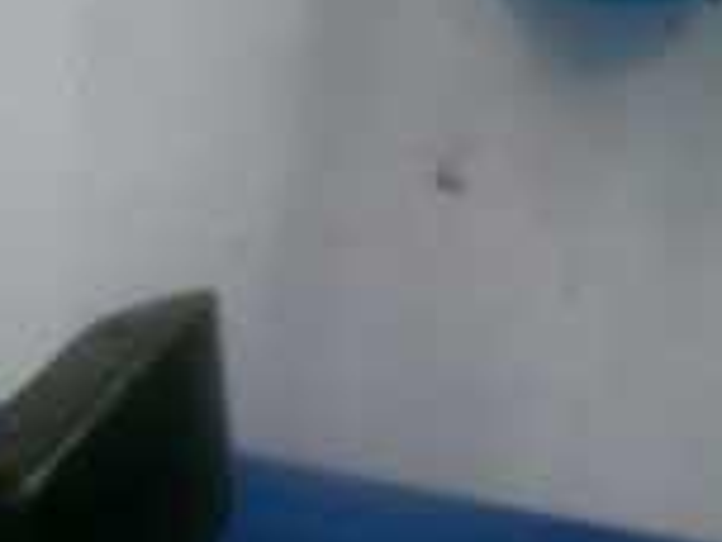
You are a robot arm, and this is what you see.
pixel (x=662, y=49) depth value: 24.9 cm
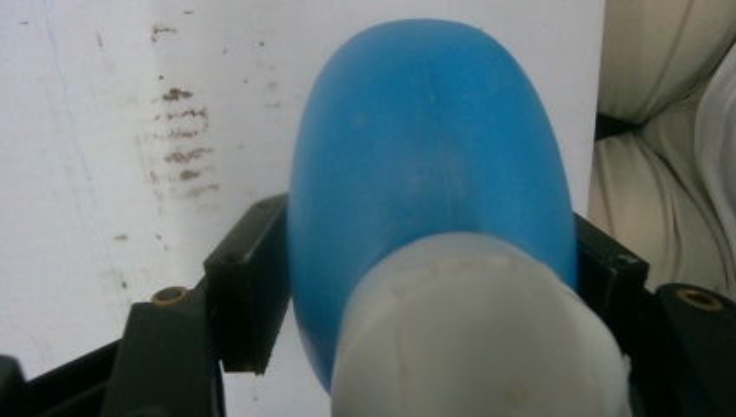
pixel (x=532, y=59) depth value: 20.8 cm
